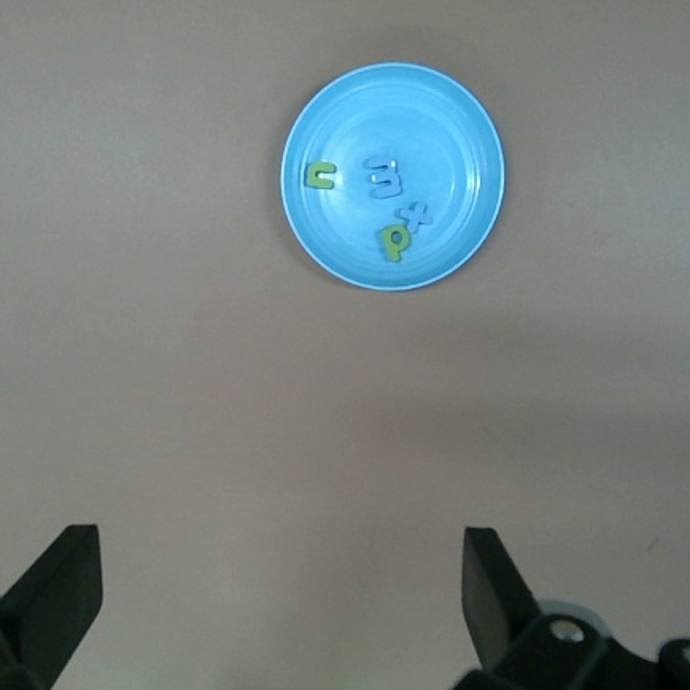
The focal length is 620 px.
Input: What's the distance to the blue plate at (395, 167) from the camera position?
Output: 56.7 cm
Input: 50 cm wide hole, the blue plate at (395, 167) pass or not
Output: yep
